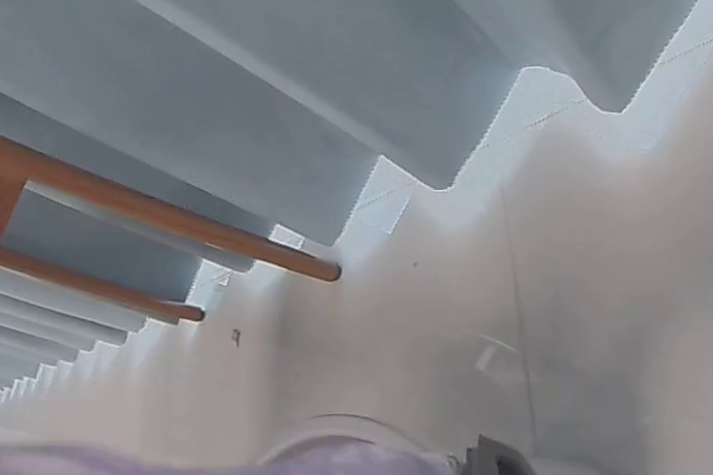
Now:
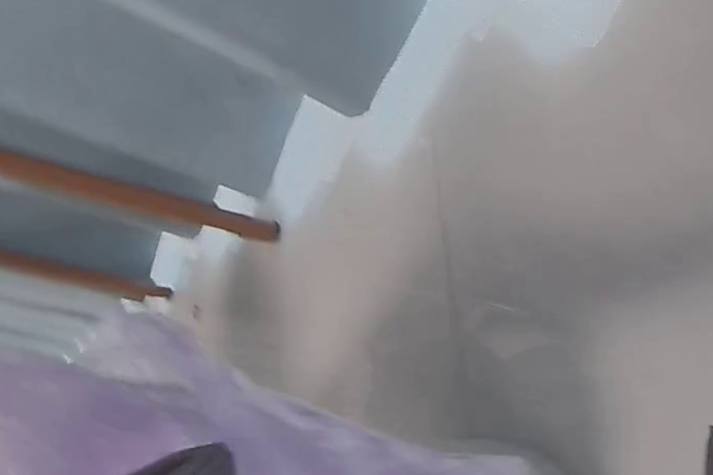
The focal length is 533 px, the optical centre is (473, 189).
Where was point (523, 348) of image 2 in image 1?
[585, 389]
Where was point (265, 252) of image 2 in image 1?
[322, 290]
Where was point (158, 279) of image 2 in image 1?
[193, 302]
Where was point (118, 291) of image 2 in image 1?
[151, 310]
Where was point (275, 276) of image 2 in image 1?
[332, 312]
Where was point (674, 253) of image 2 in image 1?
[711, 323]
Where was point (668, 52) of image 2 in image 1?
[711, 165]
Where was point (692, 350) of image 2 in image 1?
out of view
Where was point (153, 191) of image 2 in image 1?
[220, 225]
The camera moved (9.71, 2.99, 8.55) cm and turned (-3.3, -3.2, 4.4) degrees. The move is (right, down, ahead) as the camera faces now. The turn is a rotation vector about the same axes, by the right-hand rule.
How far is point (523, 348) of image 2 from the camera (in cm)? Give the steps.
In image 1: (585, 389)
Lens distortion: too large to triangulate
Depth ≈ 34.6 cm
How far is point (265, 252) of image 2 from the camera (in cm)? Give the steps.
In image 1: (322, 290)
Lens distortion: too large to triangulate
Depth ≈ 62.2 cm
